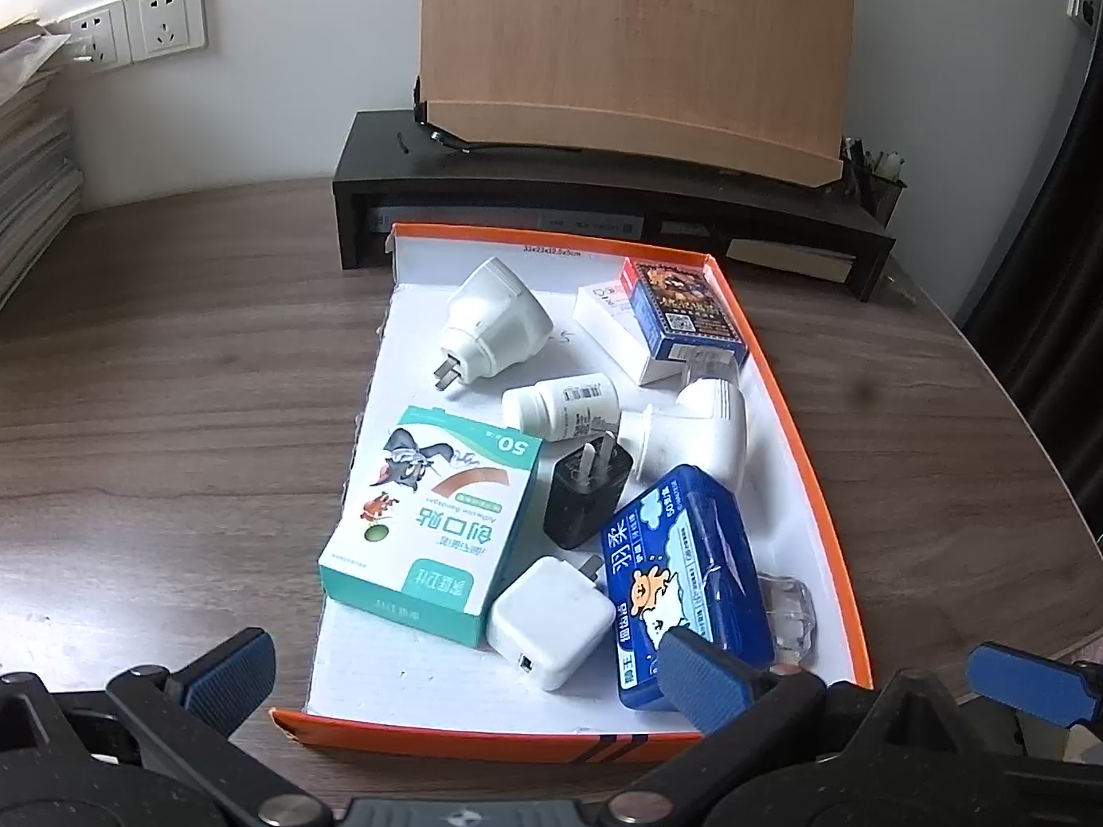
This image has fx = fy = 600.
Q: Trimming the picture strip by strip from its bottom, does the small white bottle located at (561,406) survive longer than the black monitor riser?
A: no
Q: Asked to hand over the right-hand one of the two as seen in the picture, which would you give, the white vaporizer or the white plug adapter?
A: the white vaporizer
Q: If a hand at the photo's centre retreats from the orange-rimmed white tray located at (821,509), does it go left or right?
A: left
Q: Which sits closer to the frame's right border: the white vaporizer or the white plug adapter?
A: the white vaporizer
